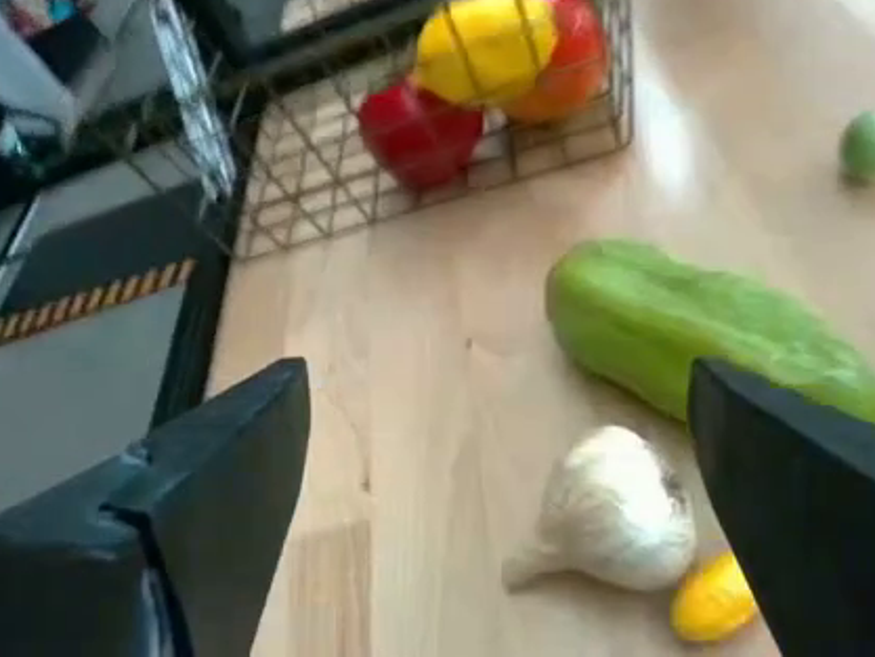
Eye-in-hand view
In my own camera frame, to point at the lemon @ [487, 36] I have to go up.
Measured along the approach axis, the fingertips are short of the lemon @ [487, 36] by 242 mm.
